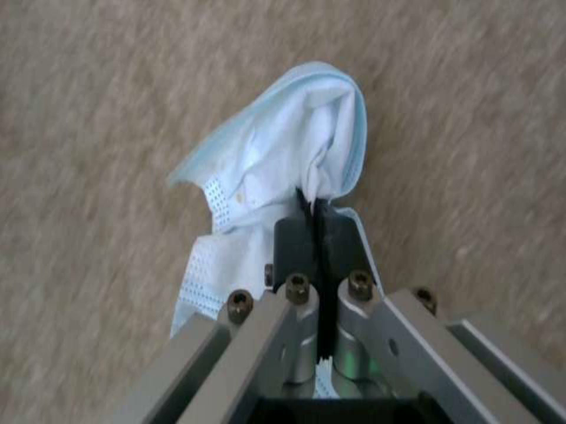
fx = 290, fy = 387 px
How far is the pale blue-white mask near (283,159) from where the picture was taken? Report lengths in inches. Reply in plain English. Seen from the camera, the pale blue-white mask near (283,159) lies at a depth of 4.9 in.
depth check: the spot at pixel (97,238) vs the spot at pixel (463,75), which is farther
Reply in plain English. Of the spot at pixel (97,238) and the spot at pixel (463,75), the one farther from the camera is the spot at pixel (97,238).
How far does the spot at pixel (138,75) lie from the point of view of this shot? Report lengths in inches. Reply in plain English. From the lens, the spot at pixel (138,75) is about 5.9 in away.
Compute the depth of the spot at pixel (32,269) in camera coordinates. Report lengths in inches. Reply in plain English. The spot at pixel (32,269) has a depth from the camera of 6.1 in.
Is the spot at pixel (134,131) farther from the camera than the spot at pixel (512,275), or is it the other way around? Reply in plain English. When the spot at pixel (134,131) and the spot at pixel (512,275) are compared by camera distance, the farther is the spot at pixel (134,131).
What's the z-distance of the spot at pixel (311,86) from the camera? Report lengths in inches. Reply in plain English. In this image, the depth of the spot at pixel (311,86) is roughly 4.7 in.
